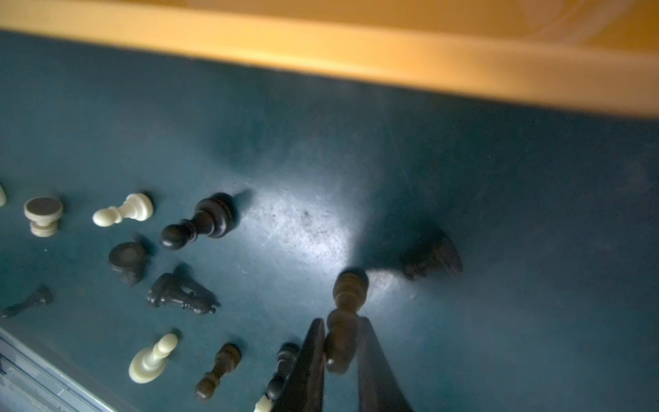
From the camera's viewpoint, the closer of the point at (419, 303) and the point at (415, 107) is the point at (415, 107).
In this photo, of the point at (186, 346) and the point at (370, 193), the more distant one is the point at (186, 346).
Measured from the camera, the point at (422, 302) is 11.7 centimetres away.
